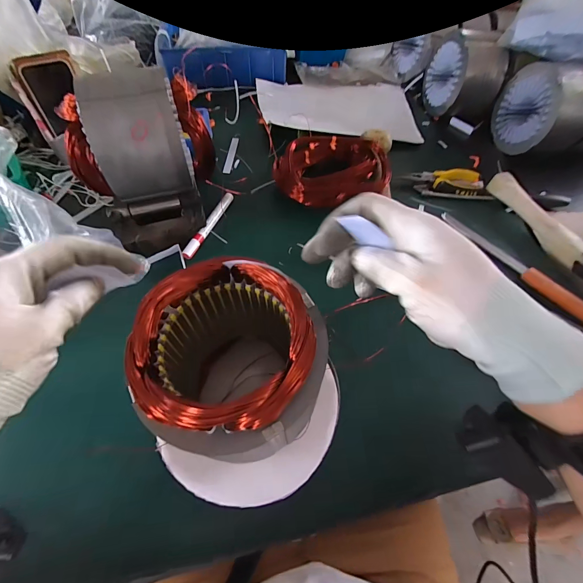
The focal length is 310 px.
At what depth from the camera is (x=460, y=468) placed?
0.31 m

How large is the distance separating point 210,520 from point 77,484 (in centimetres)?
20.9

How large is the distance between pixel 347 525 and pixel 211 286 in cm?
44.6

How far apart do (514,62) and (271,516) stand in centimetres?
97.2

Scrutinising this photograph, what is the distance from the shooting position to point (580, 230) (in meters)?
0.57

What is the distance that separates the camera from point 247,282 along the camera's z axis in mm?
275

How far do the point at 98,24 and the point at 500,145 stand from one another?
0.98 metres

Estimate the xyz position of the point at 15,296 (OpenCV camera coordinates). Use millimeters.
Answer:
(-158, 3, 180)

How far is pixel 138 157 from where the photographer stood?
0.39 meters

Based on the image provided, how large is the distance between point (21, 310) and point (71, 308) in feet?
0.10

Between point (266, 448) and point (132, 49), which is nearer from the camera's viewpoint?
point (266, 448)

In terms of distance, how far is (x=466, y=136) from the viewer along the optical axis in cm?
71.6

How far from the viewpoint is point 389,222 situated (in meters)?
0.20

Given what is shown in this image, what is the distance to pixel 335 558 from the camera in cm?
47.6

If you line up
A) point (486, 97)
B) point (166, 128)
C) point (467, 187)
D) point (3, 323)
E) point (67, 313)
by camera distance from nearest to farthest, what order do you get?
point (3, 323) → point (67, 313) → point (166, 128) → point (467, 187) → point (486, 97)

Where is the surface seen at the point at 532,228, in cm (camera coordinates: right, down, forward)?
(40.9, -10.7, 53.4)

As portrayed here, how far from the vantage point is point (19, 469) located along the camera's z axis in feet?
1.28

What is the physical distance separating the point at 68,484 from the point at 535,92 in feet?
3.29

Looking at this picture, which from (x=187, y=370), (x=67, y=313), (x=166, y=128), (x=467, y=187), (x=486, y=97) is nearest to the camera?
(x=67, y=313)

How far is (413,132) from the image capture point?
675mm

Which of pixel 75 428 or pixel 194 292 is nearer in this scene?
pixel 194 292

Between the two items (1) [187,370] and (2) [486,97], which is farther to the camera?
(2) [486,97]

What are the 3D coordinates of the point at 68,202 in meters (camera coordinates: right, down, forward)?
(-0.395, -0.157, 0.556)
